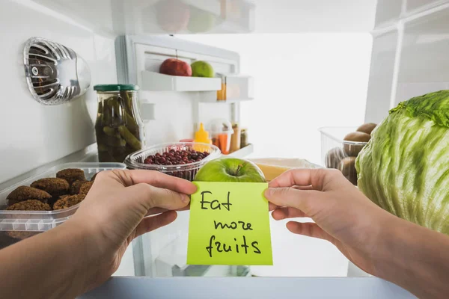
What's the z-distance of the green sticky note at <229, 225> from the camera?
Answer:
14.1 in
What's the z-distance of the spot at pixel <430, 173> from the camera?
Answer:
14.1 in
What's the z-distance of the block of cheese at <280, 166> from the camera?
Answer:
24.7 in
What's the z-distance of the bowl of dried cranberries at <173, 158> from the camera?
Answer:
23.6 in
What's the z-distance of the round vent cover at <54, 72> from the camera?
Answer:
19.2 in
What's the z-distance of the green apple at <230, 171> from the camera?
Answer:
16.3 in
